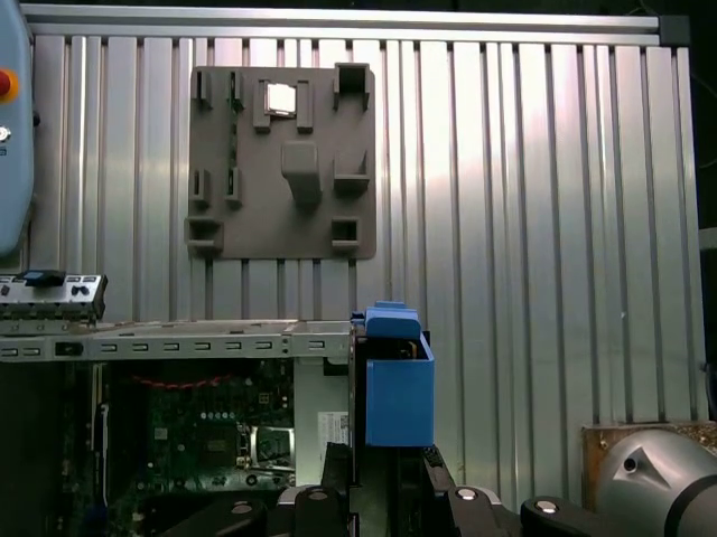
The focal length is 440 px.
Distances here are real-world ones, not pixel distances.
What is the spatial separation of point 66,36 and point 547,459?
724 mm

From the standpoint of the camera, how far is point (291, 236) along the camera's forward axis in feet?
1.604

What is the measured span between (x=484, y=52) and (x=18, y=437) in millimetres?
625

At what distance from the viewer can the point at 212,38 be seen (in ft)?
1.654

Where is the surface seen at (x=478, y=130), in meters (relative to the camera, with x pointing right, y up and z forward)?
(0.140, 0.167, 0.514)

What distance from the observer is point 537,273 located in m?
0.507

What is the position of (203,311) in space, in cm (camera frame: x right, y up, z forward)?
(-16.9, -4.1, 48.2)

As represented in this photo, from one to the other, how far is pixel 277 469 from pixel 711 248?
3.581 feet

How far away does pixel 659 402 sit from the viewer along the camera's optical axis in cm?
50.9

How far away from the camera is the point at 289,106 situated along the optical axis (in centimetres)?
48.8

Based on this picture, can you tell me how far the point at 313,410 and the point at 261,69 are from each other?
0.376 metres

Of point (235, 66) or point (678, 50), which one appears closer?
point (235, 66)

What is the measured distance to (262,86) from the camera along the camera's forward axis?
0.486 m

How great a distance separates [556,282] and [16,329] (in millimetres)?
528

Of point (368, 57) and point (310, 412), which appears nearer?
point (310, 412)

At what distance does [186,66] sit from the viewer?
1.637 feet

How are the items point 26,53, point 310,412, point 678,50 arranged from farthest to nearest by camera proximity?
1. point 678,50
2. point 26,53
3. point 310,412

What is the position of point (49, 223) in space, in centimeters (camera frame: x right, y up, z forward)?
(-33.9, 5.5, 48.1)

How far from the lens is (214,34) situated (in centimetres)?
50.3

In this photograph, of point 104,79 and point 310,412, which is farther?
point 104,79

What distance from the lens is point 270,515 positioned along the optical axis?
10.7 cm

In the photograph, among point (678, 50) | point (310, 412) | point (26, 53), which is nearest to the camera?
point (310, 412)

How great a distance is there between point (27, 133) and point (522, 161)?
535 mm
